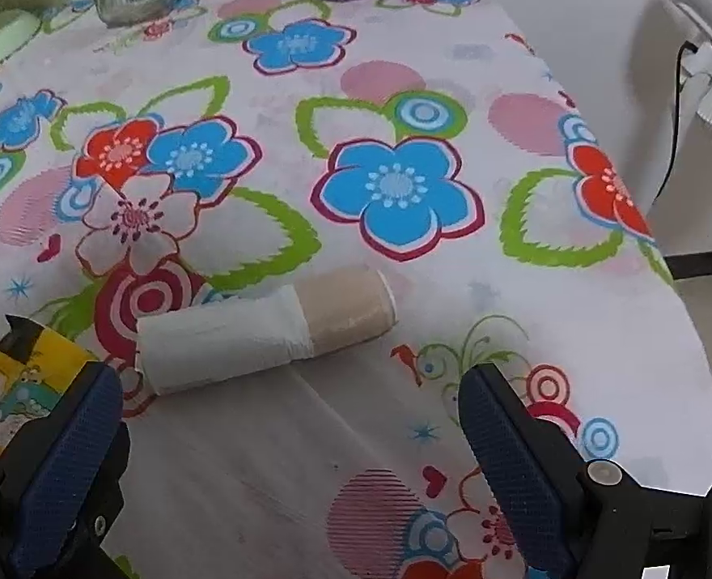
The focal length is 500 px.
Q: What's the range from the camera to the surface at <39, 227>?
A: About 22.4 centimeters from the camera.
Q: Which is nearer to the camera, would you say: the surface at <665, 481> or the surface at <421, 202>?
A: The nearer one is the surface at <665, 481>.
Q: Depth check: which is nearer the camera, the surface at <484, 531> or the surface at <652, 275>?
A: The surface at <484, 531> is nearer.
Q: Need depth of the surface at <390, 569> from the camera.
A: The depth is 13.5 centimeters.
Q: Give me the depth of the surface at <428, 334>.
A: About 18.5 centimeters.
